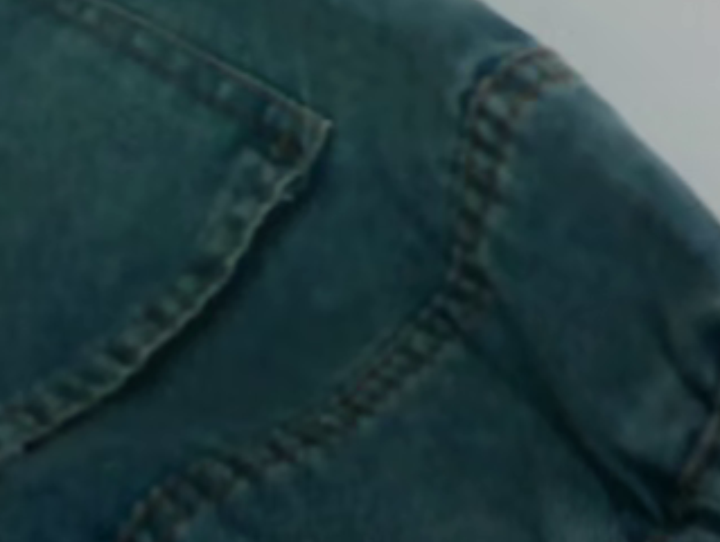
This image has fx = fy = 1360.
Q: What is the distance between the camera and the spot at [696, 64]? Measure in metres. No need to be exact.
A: 0.31 m.
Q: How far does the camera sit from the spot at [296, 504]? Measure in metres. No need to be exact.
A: 0.24 m.
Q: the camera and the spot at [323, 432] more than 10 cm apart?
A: Yep.
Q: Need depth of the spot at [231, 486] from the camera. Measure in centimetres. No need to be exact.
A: 24 cm.
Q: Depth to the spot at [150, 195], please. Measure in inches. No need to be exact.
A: 11 in.
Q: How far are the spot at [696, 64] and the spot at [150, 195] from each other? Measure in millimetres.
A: 124 mm.
